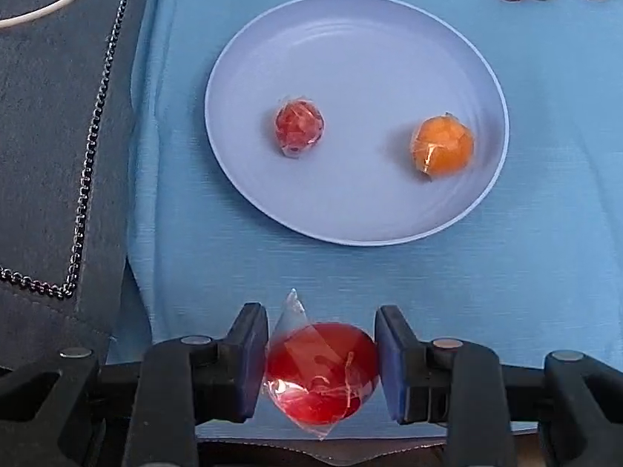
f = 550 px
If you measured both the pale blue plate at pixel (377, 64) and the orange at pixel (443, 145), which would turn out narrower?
the orange

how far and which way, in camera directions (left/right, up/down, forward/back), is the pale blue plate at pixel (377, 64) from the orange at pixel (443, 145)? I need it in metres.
left: 0.035 metres / up: 0.064 metres / forward: 0.060 metres

